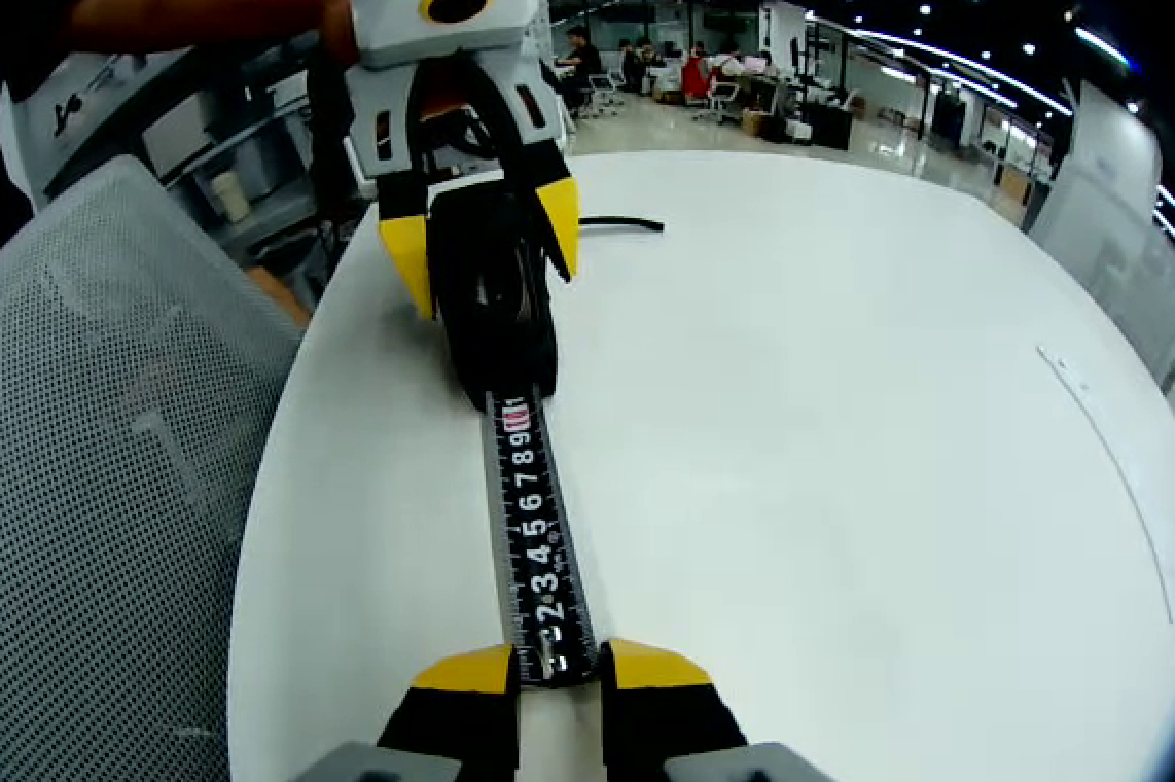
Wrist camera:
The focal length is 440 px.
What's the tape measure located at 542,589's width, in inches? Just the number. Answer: 0.9
